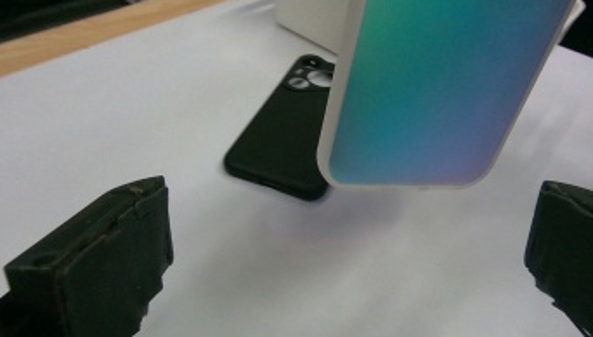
Report the depth value at the surface at (392,336). [cm] Tell me briefly.
=> Roughly 19.8 cm.
Please report the distance between the lens and the surface at (70,301). [cm] Tell me briefly.
=> Depth: 5.9 cm.
Tell me if the surface at (359,257) is beyond 11 cm from the camera. Answer yes or no.
=> Yes
From where this photo was taken, how far away is the surface at (115,275)? [cm] Answer in a sentence.
=> That's 7.0 cm.
Could you check which is nearer to the camera, the surface at (156,183) or the surface at (0,186)? Answer in a sentence.
=> The closer one is the surface at (156,183).
How much distance lies between the surface at (392,336) and the surface at (70,301), point to point? [cm] Tell me briefly.
=> Roughly 17.9 cm in a straight line.
